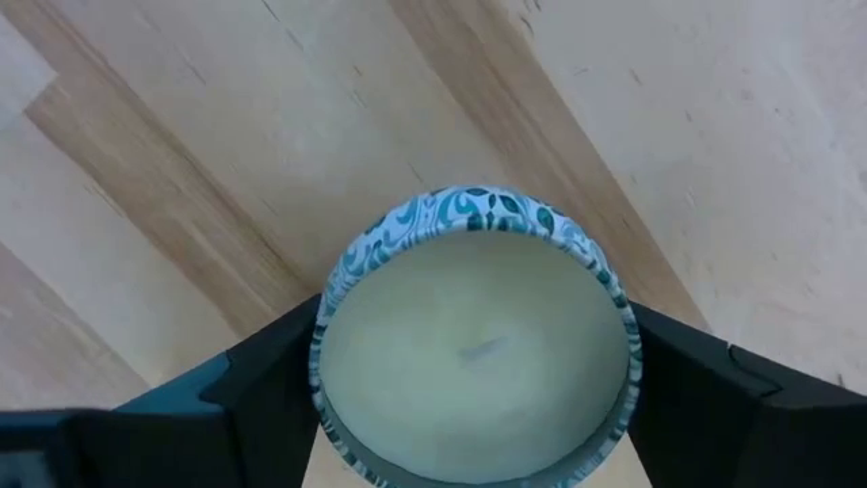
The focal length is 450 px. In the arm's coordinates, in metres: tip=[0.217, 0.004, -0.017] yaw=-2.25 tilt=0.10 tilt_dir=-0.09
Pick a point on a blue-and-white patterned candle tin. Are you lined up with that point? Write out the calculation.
Blue-and-white patterned candle tin: at (473, 354)
Spot straight below the gripper: (473, 320)
Offset right in the picture ≈ -0.001 m
Offset up in the picture ≈ 0.004 m
Picture right, in the arm's axes = (cos(yaw), sin(yaw)) = (cos(-2.25), sin(-2.25)) = (-0.628, -0.778)
Picture up, in the arm's axes = (-sin(yaw), cos(yaw)) = (0.778, -0.628)
Move = offset right × picture right + offset up × picture up = -0.001 × (-0.628, -0.778) + 0.004 × (0.778, -0.628) = (0.004, -0.002) m
Target = tip + move = (0.217, 0.004) + (0.004, -0.002) = (0.221, 0.002) m
Distance to move = √(0.004² + (-0.002)²) = 0.004 m
Lined up (within 0.02 m)? 0.004 < 0.02, so yes
